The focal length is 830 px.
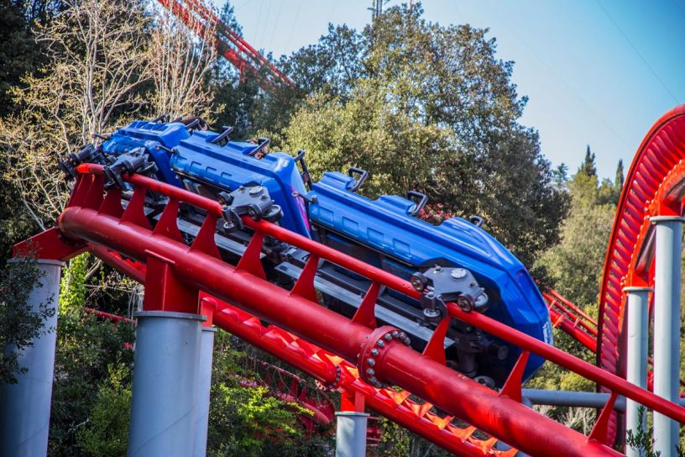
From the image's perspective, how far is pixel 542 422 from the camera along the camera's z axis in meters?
3.97

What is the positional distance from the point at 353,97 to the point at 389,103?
1166mm

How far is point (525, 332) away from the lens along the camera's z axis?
4.95 m

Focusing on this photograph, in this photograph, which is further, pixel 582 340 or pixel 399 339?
pixel 582 340

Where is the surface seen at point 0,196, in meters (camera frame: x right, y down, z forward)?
(-6.50, -0.60, 15.68)

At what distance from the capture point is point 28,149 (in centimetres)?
1430

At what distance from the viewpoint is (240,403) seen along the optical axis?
39.7 feet

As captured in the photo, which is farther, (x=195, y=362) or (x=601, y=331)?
(x=601, y=331)

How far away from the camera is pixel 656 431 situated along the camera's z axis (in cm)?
596

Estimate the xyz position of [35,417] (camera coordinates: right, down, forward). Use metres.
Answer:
(-2.48, 1.53, 6.66)

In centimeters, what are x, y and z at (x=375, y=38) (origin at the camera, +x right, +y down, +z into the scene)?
(83, -475, 2059)

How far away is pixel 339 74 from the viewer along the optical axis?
69.2 feet

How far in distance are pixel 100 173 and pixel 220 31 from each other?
58.3 feet

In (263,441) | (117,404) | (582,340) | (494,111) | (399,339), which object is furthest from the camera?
(494,111)

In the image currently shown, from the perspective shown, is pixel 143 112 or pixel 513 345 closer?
pixel 513 345

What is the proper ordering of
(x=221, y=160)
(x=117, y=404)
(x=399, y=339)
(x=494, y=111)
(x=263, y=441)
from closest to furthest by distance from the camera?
(x=399, y=339)
(x=221, y=160)
(x=117, y=404)
(x=263, y=441)
(x=494, y=111)

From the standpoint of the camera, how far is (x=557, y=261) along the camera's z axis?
27.5 m

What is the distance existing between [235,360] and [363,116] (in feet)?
19.9

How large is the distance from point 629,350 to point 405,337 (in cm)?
292

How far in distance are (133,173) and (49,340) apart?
187cm

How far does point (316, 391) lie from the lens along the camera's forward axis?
633 inches

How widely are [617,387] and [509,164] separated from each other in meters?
16.0

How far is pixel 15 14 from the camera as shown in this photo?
59.7 feet
